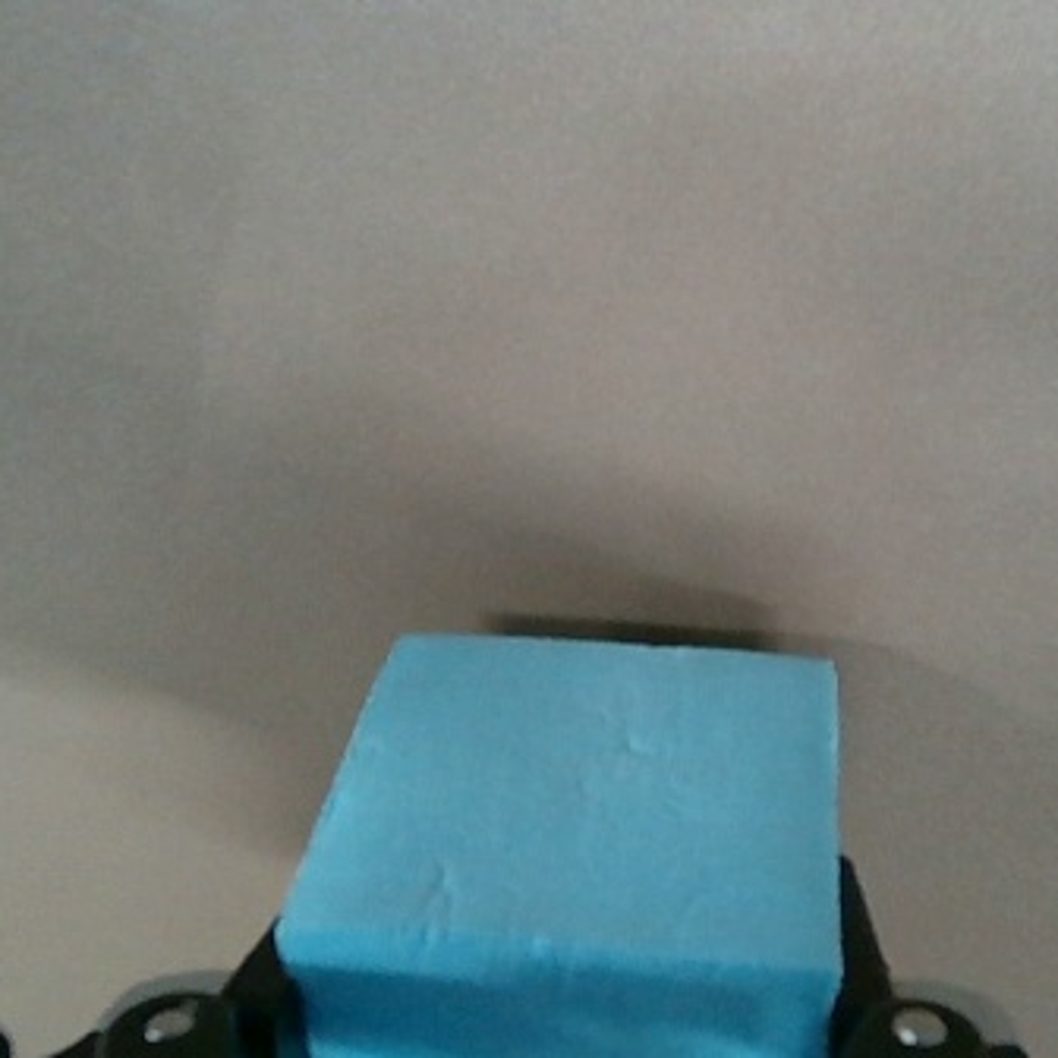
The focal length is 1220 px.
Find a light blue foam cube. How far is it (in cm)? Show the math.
Position in the image: (558, 933)
Endpoints: (278, 935), (839, 935)
Span in the image = 839 - 278 = 561 px
True span ≈ 5.8 cm
Depth = focal length * true span / span in the image = 1220 * 5.8 / 561 = 12.6 cm
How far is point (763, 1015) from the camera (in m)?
0.12
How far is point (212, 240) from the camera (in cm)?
17.2
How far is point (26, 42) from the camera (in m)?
0.17
